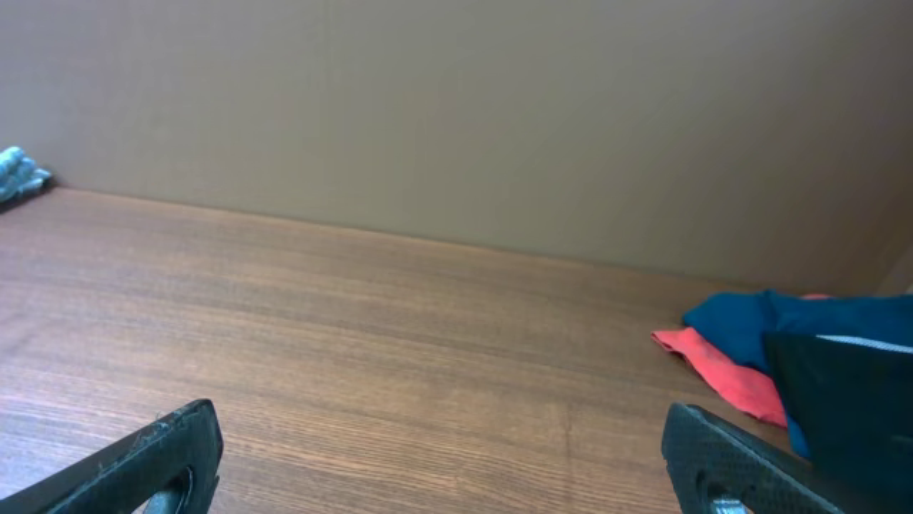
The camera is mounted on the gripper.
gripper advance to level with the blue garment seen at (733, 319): 31.0cm
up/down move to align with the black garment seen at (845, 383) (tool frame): down 16.1cm
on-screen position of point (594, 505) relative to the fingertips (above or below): below
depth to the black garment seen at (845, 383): 34.7cm
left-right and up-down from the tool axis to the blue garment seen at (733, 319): right 27.0cm, down 17.0cm
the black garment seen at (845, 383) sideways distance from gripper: right 29.6cm
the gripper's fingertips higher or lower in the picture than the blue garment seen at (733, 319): lower
